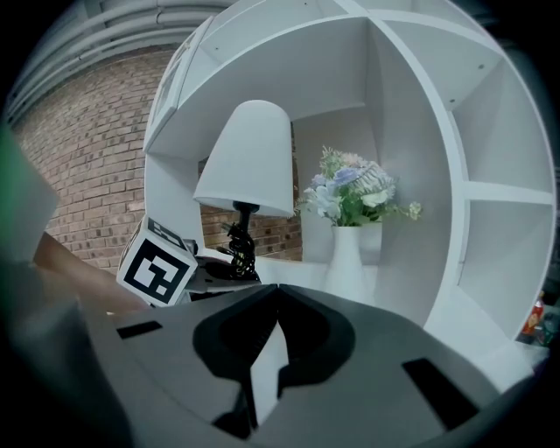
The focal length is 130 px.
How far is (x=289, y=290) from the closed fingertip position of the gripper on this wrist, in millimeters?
19

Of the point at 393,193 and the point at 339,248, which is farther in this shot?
the point at 339,248

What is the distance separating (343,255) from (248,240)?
0.165 m

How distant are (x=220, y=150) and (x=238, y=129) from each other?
0.039 m

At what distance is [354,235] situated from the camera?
20.7cm

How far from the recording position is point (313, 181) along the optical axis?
258 mm

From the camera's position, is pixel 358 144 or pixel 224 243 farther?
pixel 224 243

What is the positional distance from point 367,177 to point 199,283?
0.248 metres

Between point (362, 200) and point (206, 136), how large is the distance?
0.473 m

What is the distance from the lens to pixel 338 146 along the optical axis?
62.8 cm

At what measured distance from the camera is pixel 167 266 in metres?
0.097

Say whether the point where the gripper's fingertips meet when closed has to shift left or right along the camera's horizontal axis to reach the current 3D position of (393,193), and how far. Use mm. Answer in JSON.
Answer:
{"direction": "right", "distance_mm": 169}

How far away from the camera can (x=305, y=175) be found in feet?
2.751

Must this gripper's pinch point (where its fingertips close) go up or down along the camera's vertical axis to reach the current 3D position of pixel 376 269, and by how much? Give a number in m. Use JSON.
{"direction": "down", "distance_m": 0.063}

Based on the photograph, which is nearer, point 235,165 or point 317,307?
point 317,307

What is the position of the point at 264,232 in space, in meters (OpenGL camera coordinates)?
(-0.102, -0.062, -0.818)

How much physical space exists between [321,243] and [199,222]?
2.264ft

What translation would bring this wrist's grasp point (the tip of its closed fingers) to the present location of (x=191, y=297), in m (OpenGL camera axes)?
(-0.092, -0.029, -0.011)

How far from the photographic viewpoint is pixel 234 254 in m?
0.205

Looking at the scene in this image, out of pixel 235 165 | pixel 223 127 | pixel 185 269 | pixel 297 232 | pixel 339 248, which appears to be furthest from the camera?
pixel 297 232

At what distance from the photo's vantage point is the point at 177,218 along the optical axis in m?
0.459

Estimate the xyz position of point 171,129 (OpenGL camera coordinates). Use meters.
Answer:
(-0.311, 0.267, -0.266)

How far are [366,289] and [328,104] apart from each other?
1.408ft

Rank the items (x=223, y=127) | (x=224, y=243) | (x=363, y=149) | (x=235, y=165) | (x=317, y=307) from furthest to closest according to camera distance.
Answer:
(x=224, y=243) → (x=363, y=149) → (x=223, y=127) → (x=235, y=165) → (x=317, y=307)

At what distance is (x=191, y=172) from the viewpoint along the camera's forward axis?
509mm

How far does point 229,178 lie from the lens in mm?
148

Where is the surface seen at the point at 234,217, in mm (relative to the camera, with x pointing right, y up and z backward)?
(-268, 29, -731)
